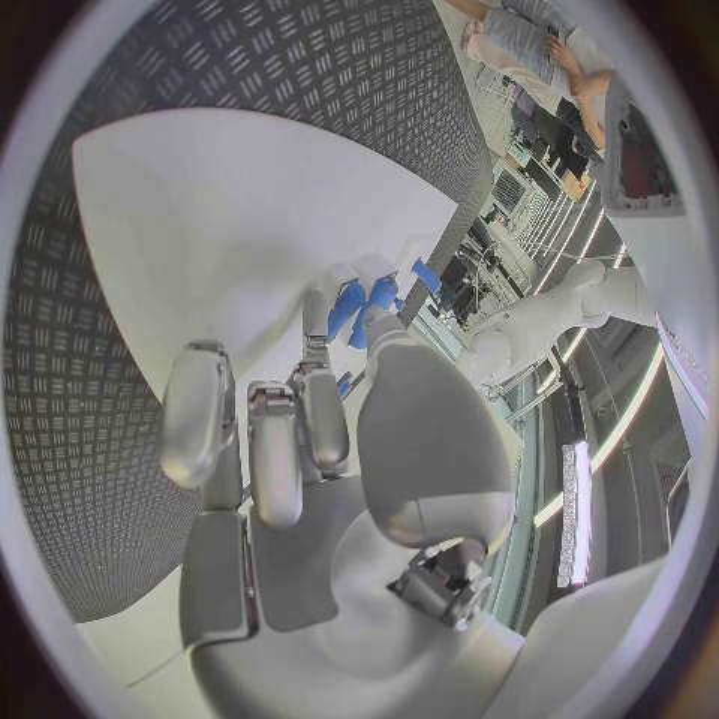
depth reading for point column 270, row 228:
7.5 centimetres.
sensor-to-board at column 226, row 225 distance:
5.9 centimetres.
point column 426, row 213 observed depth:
18.8 centimetres.
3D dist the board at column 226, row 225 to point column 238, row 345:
5.7 centimetres.
